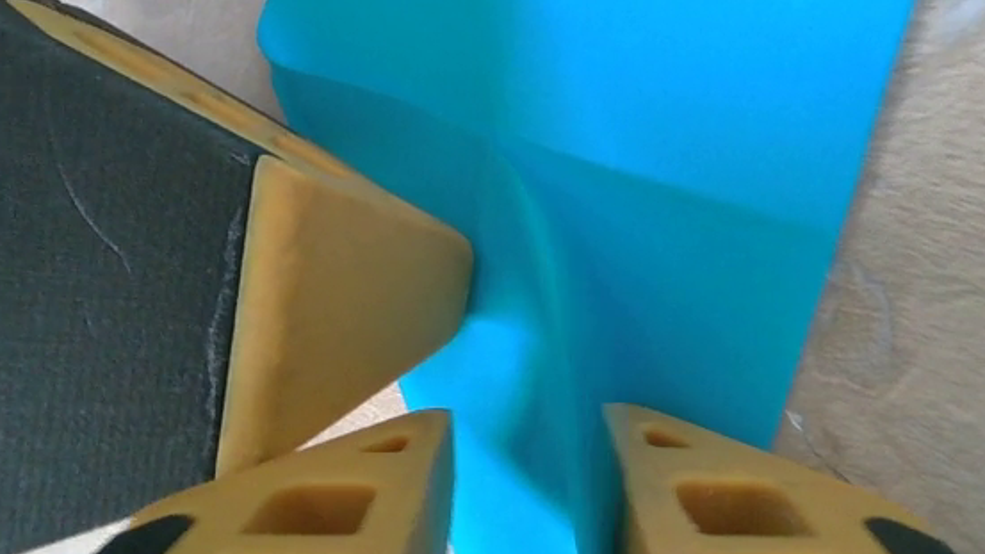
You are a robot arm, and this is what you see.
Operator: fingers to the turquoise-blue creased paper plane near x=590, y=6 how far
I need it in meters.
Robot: 0.057 meters
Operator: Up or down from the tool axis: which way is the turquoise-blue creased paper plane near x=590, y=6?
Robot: up
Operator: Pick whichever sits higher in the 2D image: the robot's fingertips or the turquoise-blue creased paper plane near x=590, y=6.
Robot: the turquoise-blue creased paper plane near x=590, y=6
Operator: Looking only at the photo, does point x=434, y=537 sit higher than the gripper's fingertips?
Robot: no
